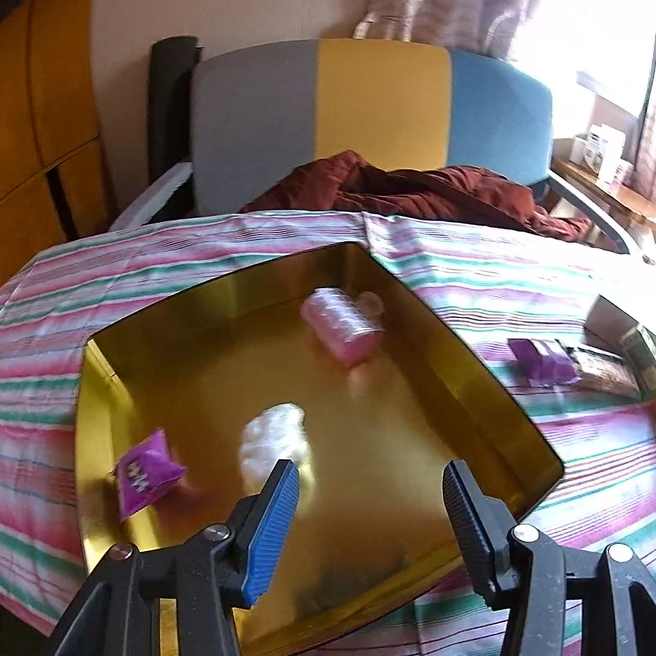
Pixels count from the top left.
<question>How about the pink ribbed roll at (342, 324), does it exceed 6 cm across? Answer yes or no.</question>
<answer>No</answer>
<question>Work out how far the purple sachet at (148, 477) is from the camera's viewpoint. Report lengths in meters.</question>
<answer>Approx. 0.173 m</answer>
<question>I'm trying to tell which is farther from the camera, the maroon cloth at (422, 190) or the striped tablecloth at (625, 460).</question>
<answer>The maroon cloth</answer>
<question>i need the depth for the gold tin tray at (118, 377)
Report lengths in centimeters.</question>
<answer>Approx. 25.6 cm</answer>
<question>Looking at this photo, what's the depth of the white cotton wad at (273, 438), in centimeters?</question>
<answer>Approx. 19.0 cm</answer>
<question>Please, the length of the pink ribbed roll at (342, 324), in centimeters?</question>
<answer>Approx. 7.0 cm</answer>
